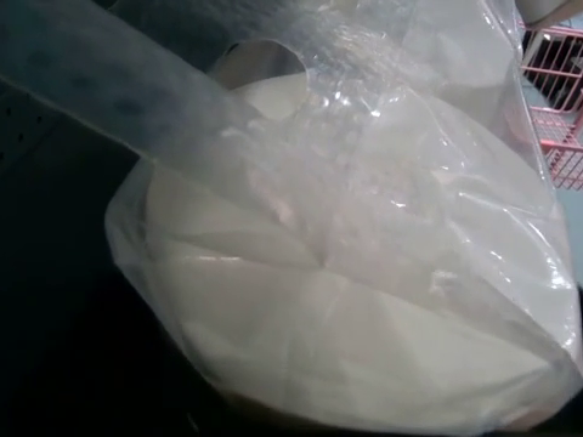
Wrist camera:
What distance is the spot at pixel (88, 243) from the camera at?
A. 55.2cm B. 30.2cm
B
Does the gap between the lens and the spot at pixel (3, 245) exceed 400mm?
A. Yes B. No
B
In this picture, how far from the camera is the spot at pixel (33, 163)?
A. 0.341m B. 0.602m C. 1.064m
A
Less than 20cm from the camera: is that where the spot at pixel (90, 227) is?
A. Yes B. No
B
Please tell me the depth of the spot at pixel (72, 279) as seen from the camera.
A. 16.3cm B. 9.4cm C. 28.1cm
C
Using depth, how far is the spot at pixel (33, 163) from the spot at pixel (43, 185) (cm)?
2.9cm
